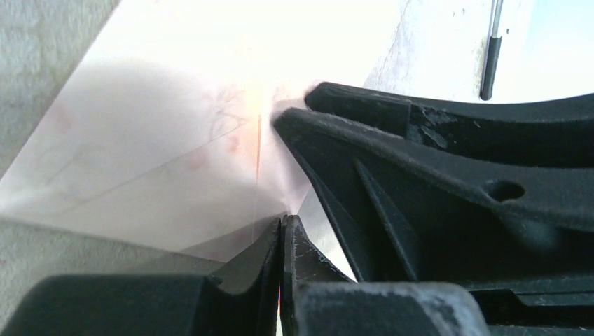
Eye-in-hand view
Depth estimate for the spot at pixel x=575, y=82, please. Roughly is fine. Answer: 52 cm
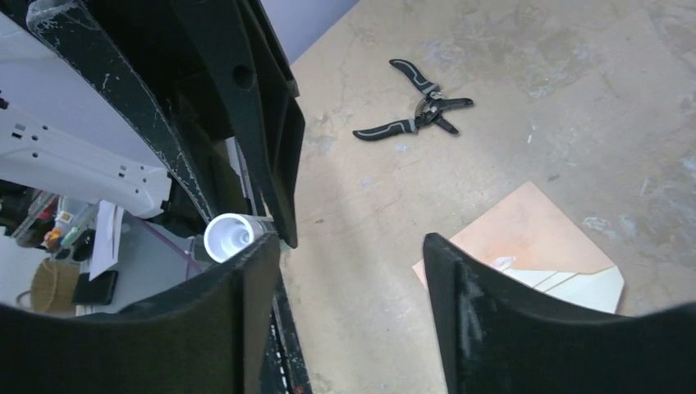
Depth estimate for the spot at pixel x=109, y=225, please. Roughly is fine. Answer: 83 cm
